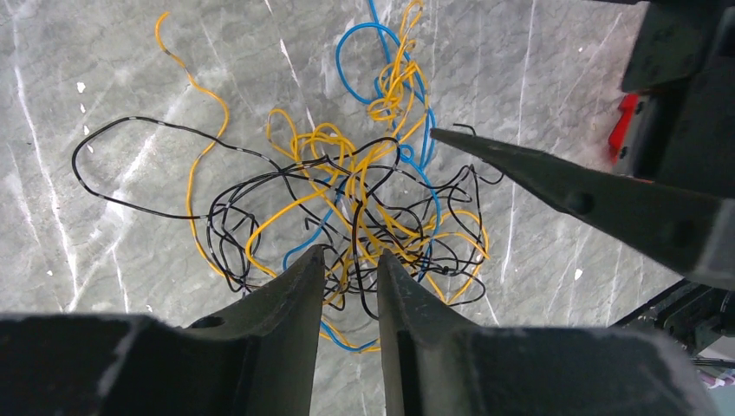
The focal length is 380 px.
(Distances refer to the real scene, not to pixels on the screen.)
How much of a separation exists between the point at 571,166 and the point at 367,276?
0.501 ft

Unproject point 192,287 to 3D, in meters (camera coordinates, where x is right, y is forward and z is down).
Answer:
(-0.100, 0.215, 0.044)

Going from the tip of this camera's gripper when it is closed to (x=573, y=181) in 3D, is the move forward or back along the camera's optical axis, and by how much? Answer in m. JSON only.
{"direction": "back", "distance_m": 0.019}

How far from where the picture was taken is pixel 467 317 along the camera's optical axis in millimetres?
288

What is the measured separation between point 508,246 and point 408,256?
0.281 ft

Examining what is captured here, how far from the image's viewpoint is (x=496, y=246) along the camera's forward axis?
284mm

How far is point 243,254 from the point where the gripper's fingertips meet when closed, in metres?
0.098

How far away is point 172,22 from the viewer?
187mm

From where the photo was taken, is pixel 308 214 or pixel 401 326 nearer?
pixel 401 326

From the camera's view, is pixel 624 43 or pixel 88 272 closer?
pixel 88 272

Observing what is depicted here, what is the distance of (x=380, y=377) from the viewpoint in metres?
0.271

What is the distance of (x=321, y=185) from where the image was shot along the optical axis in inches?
9.01

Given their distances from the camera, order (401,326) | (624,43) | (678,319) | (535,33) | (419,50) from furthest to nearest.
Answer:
(678,319) → (624,43) → (535,33) → (419,50) → (401,326)

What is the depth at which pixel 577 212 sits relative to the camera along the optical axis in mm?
129

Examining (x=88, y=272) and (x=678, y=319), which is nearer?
(x=88, y=272)

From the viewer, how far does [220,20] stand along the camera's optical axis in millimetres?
194

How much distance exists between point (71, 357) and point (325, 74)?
8.16 inches

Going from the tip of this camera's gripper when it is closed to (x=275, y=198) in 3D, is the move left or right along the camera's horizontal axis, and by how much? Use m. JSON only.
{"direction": "left", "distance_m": 0.048}

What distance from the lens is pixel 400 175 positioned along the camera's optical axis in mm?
246

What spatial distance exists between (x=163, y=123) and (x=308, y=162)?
7.9cm

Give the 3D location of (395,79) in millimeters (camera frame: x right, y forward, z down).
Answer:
(18, 232, -81)

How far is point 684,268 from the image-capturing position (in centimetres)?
9.5

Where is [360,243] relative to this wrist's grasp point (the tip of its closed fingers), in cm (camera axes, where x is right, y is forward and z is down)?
(0.2, 9.4, 0.4)

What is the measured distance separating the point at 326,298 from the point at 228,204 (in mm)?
86

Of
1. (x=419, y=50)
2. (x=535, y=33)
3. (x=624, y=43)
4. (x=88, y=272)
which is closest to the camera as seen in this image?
(x=88, y=272)

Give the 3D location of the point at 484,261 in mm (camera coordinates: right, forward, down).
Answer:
(89, 283, 39)

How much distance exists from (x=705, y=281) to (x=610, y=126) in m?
0.252
